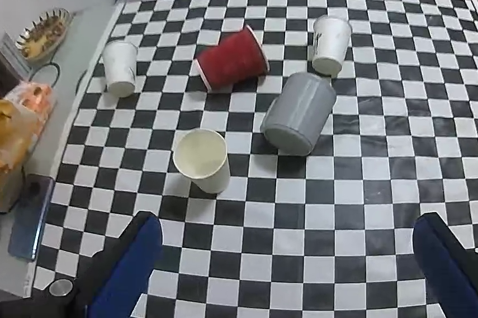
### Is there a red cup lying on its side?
Yes, a red cup is lying on its side.

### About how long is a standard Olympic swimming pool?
50 metres

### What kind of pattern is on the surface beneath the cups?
Black and white checks

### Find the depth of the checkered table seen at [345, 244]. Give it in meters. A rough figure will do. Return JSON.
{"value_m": 0.49}

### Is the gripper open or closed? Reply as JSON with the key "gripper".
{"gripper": "open"}

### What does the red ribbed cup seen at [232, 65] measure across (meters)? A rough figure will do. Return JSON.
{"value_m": 0.08}

